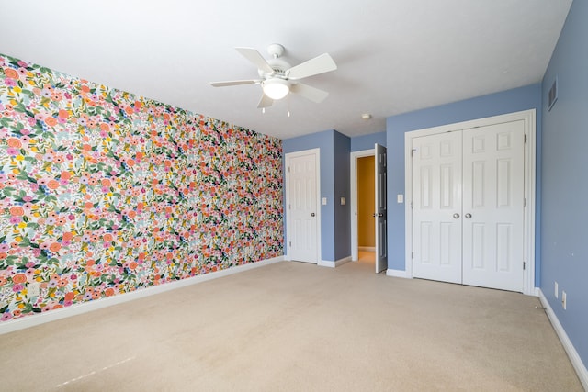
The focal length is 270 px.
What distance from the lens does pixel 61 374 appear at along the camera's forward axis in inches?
71.5

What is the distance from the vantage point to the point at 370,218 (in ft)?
21.5

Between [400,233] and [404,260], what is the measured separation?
40 cm

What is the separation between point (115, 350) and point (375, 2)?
3189 mm

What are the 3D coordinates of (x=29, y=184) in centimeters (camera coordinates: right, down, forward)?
(-247, -10, 252)

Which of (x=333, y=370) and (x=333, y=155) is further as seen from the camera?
(x=333, y=155)

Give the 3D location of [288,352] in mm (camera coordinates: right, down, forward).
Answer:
(-38, 1174, 2025)

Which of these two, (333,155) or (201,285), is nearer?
(201,285)

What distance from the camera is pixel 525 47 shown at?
92.8 inches

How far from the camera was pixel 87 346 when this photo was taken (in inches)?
84.9

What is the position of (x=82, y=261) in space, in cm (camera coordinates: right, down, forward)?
(-222, 68, 283)

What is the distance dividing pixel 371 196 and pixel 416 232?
261 cm

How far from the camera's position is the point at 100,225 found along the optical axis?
117 inches

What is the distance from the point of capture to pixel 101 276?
2.96 meters

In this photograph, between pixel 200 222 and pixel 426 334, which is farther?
pixel 200 222

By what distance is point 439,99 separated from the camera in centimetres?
352

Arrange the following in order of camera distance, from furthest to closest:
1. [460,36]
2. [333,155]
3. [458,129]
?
[333,155] > [458,129] > [460,36]

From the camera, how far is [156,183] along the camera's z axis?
3486 mm

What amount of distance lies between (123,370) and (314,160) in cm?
405

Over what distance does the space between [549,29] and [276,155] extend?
4029mm

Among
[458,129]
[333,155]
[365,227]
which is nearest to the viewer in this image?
[458,129]

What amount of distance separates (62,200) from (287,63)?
2598 mm

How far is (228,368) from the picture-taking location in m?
1.84
